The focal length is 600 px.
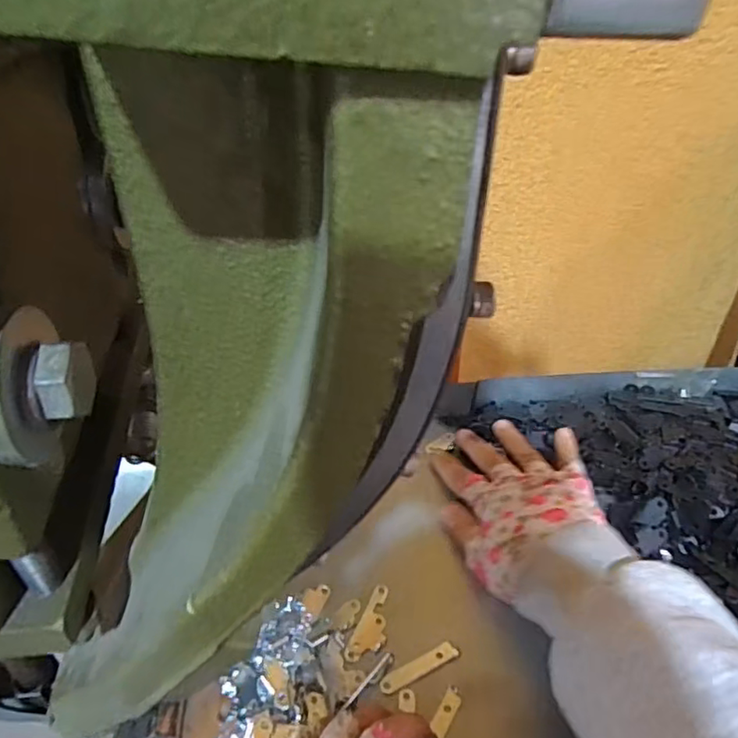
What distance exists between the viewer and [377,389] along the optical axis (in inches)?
3.70

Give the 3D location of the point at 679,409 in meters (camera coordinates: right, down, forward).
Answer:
(0.263, 0.035, 0.504)

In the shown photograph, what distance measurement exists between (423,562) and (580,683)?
0.450 feet

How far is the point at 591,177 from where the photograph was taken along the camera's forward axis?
1.18 meters

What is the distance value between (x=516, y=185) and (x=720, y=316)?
0.67 metres

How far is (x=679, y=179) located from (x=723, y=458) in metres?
0.95

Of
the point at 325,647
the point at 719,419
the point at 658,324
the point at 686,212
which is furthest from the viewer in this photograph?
the point at 658,324

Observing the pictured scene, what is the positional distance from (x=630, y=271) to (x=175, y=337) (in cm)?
140.4

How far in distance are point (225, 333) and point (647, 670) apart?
257mm

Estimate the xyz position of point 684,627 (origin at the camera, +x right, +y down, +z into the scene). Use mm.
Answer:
(149, 122, 281)

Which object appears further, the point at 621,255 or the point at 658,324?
the point at 658,324

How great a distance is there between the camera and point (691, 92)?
3.516ft

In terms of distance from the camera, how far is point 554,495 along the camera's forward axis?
39.6 centimetres

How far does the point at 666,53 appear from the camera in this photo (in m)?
1.00

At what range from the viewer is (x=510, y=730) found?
33.6 cm

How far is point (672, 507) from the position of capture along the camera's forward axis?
42.5 cm

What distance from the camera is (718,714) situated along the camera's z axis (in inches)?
9.65

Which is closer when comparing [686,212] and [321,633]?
[321,633]

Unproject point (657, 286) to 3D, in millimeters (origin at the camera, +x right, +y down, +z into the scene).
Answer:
(671, -192, 1386)

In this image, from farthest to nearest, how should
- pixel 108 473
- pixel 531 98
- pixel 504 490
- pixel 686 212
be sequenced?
pixel 686 212
pixel 531 98
pixel 504 490
pixel 108 473

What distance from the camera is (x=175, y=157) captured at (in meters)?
0.10

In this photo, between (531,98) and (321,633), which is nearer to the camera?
(321,633)

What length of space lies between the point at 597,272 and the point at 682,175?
252mm
